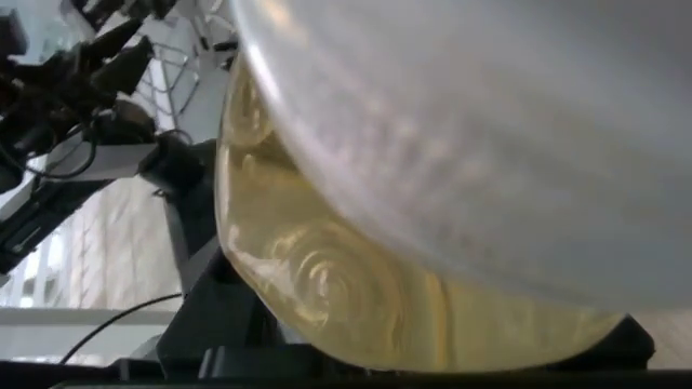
**Tell me if the spot at column 106, row 81 is nearer to the camera than 0.7 m.**
Yes

**Tell me if the spot at column 124, row 147 is nearer to the camera than 1 m.**
Yes

**Tell me if the spot at column 132, row 67 is nearer to the camera than 0.2 m.**
No

**Tell me if the spot at column 112, row 74 is nearer to the camera than 0.2 m.**
No

